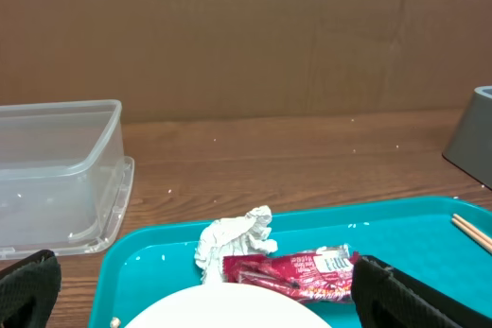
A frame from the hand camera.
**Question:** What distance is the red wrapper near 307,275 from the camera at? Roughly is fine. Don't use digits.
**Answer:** Twenty-seven centimetres.

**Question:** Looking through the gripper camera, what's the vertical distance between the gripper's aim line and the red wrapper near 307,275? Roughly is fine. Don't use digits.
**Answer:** Down fourteen centimetres.

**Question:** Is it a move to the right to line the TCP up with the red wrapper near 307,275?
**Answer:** Yep.

